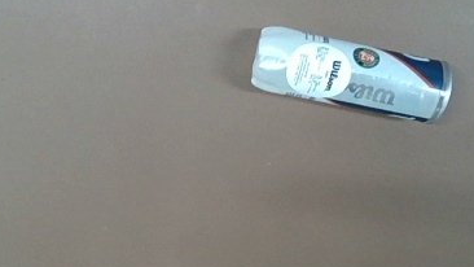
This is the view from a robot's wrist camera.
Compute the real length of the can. approximately 21.9 centimetres
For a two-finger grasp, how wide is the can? approximately 7.2 centimetres
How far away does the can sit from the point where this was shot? approximately 54.6 centimetres
